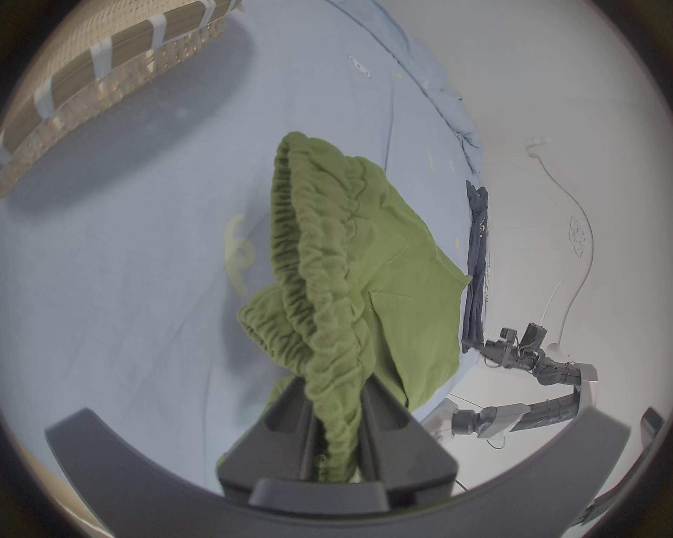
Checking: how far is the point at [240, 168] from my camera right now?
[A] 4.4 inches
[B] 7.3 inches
A
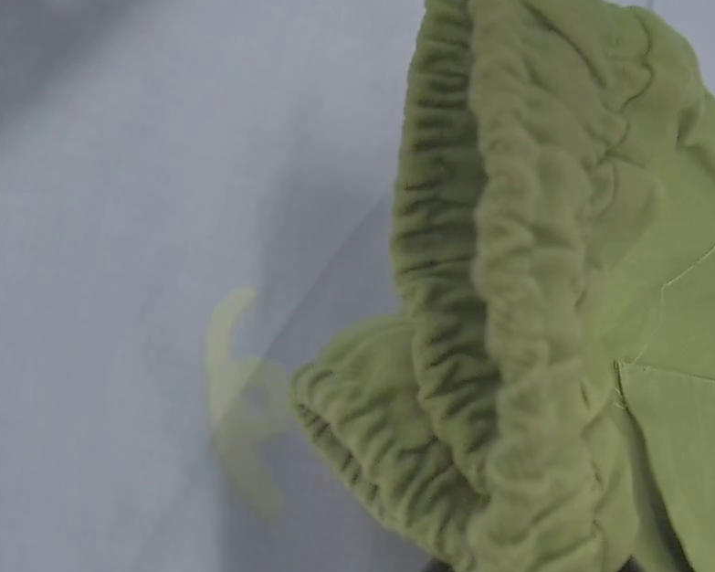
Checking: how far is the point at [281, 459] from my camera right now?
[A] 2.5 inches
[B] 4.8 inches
B
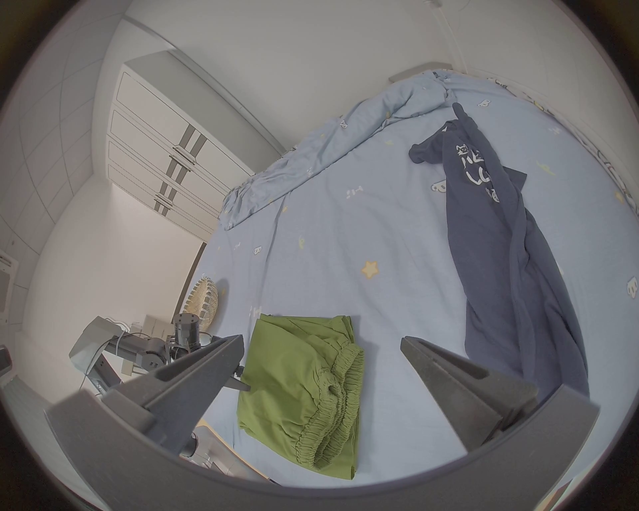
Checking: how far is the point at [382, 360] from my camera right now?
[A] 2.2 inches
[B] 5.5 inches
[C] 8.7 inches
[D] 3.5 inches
C
